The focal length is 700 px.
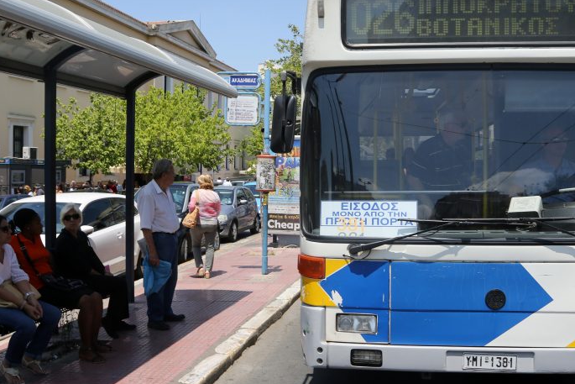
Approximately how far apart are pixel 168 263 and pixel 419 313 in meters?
3.78

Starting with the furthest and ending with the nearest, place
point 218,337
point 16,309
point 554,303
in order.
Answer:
point 218,337
point 16,309
point 554,303

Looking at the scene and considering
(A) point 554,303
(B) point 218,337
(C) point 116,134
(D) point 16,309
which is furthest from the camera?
(C) point 116,134

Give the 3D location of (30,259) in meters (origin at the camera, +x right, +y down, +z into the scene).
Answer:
(-2.45, 0.64, 6.75)

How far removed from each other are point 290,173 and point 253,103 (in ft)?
8.86

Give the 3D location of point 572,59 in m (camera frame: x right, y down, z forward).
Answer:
(2.05, -0.95, 4.98)

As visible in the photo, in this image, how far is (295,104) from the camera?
5.45 m

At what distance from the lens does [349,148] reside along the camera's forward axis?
5.12m

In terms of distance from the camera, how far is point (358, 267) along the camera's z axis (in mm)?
4990

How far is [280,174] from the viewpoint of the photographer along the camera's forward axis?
16103 millimetres

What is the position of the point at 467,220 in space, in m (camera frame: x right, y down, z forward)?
(1.25, 0.20, 4.82)

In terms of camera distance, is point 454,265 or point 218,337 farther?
point 218,337

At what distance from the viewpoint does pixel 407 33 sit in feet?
16.8

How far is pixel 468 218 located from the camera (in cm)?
486

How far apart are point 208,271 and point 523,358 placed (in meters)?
8.28

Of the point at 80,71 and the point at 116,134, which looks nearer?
the point at 80,71

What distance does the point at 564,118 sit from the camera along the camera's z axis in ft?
16.3

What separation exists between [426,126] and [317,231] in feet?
3.59

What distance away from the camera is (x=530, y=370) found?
4845 mm

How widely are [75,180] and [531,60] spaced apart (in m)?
34.7

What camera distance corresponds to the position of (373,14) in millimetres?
5194

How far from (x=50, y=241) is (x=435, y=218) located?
4369 mm

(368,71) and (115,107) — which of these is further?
(115,107)
